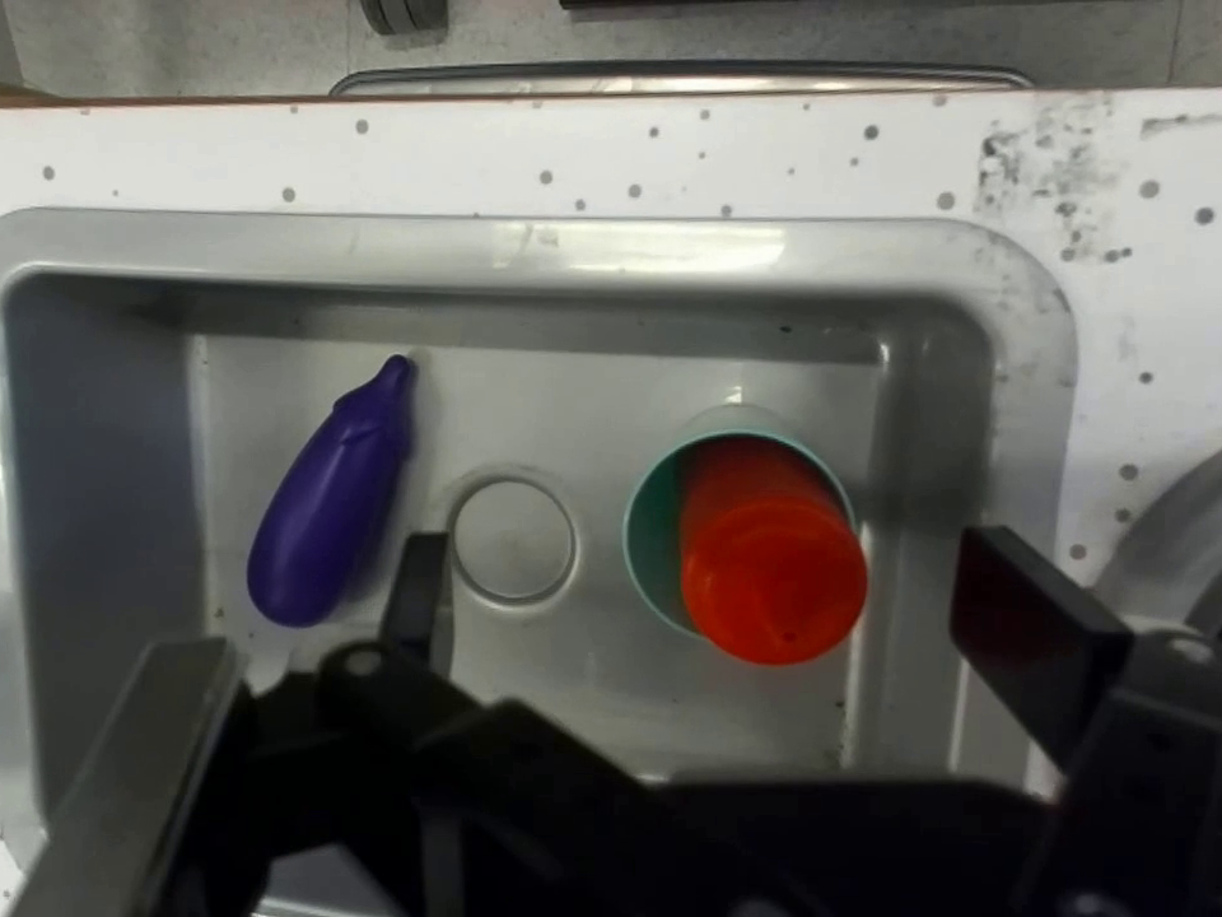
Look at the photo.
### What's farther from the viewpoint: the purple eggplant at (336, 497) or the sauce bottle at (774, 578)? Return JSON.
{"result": "purple eggplant"}

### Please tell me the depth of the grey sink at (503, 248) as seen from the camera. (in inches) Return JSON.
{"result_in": 7.7}

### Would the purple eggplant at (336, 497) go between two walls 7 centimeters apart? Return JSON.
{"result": true}

